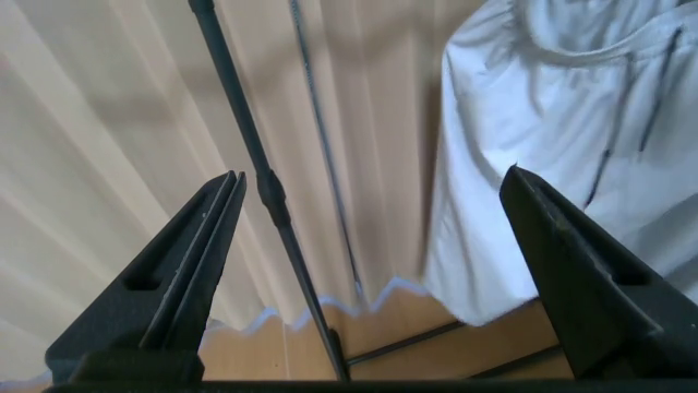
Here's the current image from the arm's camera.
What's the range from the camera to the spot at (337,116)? 69.1 cm or so.
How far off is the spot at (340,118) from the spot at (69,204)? Around 58.7 cm.
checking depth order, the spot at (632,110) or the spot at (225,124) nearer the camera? The spot at (632,110) is nearer.
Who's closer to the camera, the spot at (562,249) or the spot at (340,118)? I'd say the spot at (562,249).
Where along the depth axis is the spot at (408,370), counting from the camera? 104.2 cm, roughly.
